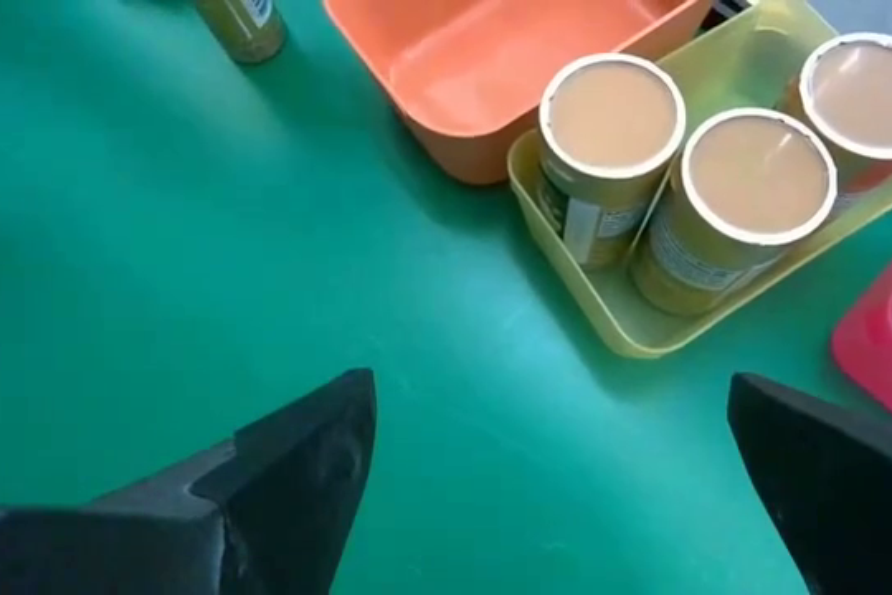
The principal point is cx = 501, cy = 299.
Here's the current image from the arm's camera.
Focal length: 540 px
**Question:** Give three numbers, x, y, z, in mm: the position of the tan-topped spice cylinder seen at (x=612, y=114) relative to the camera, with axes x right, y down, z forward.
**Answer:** (41, -74, 215)

